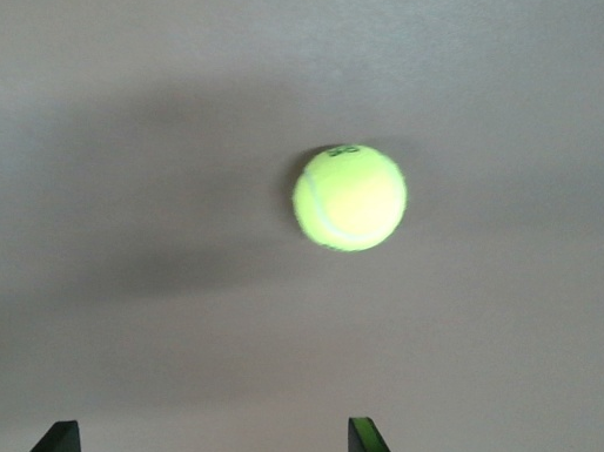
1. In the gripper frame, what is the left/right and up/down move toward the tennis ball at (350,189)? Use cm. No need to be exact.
right by 7 centimetres; up by 9 centimetres
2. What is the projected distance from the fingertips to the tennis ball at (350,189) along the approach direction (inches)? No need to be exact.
4 inches
